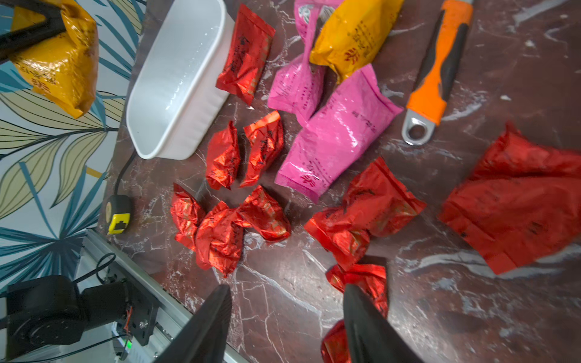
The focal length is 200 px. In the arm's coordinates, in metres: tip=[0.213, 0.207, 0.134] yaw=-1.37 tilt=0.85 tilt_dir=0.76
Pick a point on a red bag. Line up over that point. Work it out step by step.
Red bag: pixel (361, 279)
Where the gripper would land: (340, 266)
Error right in the image ≈ 0.011 m
Error up in the image ≈ -0.011 m
Image right, in the arm's axes = (cos(yaw), sin(yaw)) = (cos(-1.37), sin(-1.37)) = (0.199, -0.980)
Image up, in the arm's axes = (-sin(yaw), cos(yaw)) = (0.980, 0.199)
Move = error right × image right + error up × image up = 0.011 × (0.199, -0.980) + (-0.011) × (0.980, 0.199) = (-0.009, -0.013) m
New position = tip + move = (0.213, 0.207) + (-0.009, -0.013) = (0.204, 0.194) m
Distance to move = √((-0.009)² + (-0.013)²) = 0.016 m
Already lined up (within 0.02 m)? 0.016 < 0.02, so yes
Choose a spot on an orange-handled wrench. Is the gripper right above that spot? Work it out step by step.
Orange-handled wrench: pixel (440, 69)
Where the gripper would land: (340, 266)
Error right in the image ≈ 0.088 m
Error up in the image ≈ 0.150 m
Image right, in the arm's axes = (cos(yaw), sin(yaw)) = (cos(-1.37), sin(-1.37)) = (0.199, -0.980)
Image up, in the arm's axes = (-sin(yaw), cos(yaw)) = (0.980, 0.199)
Move = error right × image right + error up × image up = 0.088 × (0.199, -0.980) + 0.150 × (0.980, 0.199) = (0.165, -0.056) m
New position = tip + move = (0.213, 0.207) + (0.165, -0.056) = (0.378, 0.151) m
Distance to move = √(0.165² + (-0.056)²) = 0.174 m
Lined up (within 0.02 m)? 0.174 ≥ 0.02, so no
